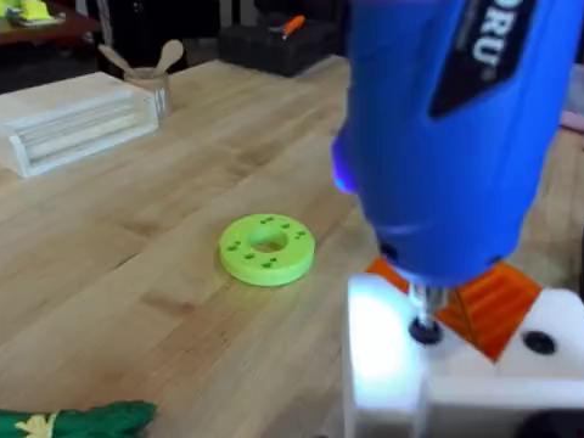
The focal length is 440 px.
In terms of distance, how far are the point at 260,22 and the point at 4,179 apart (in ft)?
1.986

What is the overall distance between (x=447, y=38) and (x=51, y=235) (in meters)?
0.465

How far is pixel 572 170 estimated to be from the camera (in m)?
0.630

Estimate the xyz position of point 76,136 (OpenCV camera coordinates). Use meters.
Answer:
(-0.267, -0.102, 0.573)

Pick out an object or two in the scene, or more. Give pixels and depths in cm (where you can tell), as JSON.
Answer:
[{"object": "screw", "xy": [425, 329], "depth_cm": 11.5}, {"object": "holder", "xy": [475, 366]}]

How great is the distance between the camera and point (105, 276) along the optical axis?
40.4cm

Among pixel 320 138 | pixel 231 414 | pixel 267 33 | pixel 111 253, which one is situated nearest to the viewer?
pixel 231 414

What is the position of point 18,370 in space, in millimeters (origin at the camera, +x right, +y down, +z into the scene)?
(-192, 107, 327)

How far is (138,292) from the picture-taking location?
39.1 centimetres

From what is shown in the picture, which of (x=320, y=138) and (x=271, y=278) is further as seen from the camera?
(x=320, y=138)

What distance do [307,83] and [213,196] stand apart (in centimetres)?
42.1

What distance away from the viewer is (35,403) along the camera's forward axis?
30.7cm

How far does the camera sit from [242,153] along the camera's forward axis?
606 mm

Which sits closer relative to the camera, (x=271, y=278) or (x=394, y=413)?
(x=394, y=413)

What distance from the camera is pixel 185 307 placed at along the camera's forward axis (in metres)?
0.380

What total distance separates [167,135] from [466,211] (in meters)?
0.610

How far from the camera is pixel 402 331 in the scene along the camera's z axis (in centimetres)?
11.4

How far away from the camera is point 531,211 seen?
534mm
